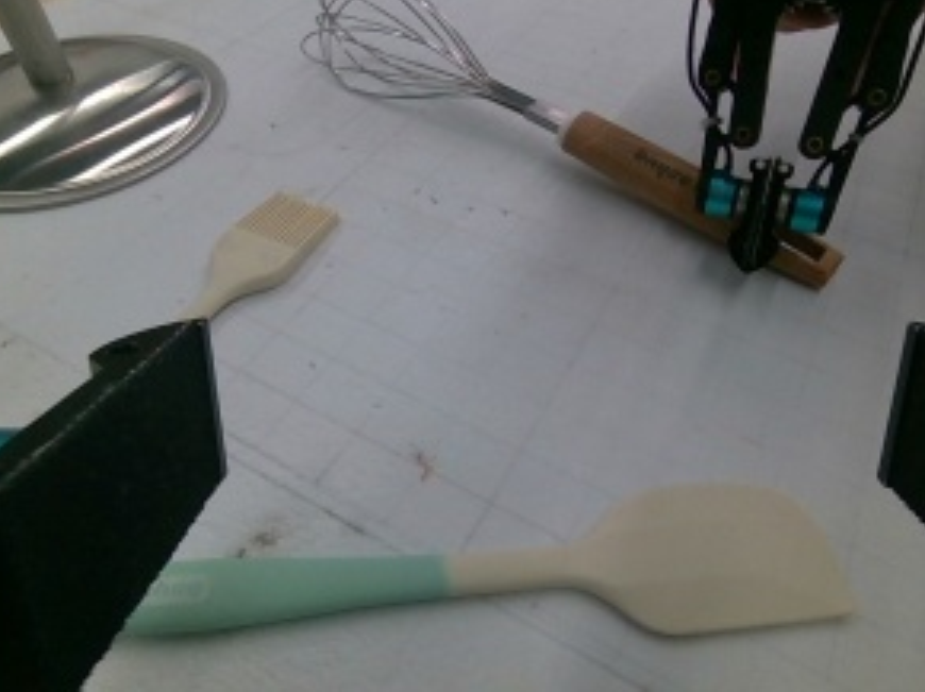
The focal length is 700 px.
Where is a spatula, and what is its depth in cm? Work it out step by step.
Location: (703, 556)
Edge pixels: (212, 559), (834, 559)
Apparent span = 834 - 212 = 622 px
Actual span ≈ 16.9 cm
Depth = focal length * actual span / apparent span = 700 * 16.9 / 622 = 19.0 cm
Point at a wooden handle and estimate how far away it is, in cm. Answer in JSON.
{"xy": [649, 173], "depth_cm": 27.9}
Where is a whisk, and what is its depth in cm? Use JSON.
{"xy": [384, 43], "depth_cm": 38.3}
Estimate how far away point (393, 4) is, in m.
0.42
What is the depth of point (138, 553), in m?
0.07
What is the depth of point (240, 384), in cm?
22.6
